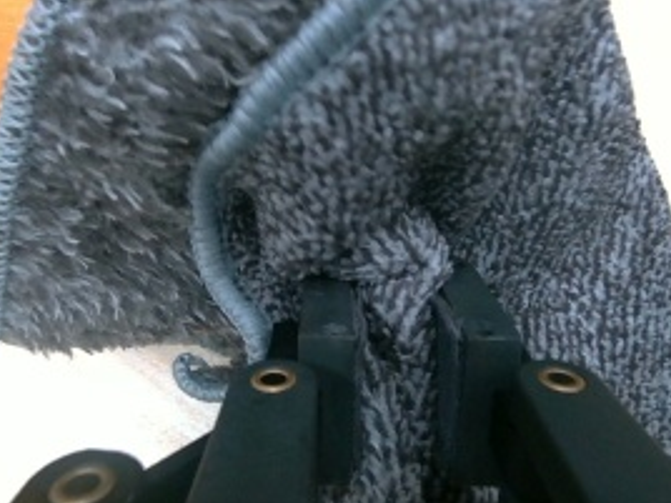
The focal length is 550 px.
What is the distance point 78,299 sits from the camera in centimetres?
9.1

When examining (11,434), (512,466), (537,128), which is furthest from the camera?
(11,434)

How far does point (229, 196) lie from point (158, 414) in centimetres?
8.1

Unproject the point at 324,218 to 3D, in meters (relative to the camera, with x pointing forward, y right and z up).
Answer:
(0.081, -0.002, 0.005)

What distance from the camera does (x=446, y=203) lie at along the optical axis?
9.2cm

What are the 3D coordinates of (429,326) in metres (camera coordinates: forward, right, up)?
(0.085, 0.015, -0.012)

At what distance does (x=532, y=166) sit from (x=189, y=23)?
0.197ft

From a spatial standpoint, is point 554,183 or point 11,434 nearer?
point 554,183

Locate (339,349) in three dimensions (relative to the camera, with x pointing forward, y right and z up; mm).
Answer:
(74, 1, -13)

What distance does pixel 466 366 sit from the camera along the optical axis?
2.90 inches

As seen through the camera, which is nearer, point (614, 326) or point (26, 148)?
point (26, 148)

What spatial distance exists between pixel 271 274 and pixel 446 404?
3.4 centimetres

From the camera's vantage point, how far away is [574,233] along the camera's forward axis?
10.3 centimetres

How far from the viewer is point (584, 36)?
0.286 ft

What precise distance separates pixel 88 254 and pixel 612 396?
77 mm

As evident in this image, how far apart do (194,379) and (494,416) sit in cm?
7.1

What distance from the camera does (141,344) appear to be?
106mm

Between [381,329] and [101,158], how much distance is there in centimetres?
4.8

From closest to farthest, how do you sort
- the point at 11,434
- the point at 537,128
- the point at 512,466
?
the point at 512,466 → the point at 537,128 → the point at 11,434

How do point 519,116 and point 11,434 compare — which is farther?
point 11,434

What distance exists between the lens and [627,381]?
105 mm

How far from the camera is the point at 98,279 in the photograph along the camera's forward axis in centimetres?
9.0

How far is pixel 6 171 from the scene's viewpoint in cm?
7.3
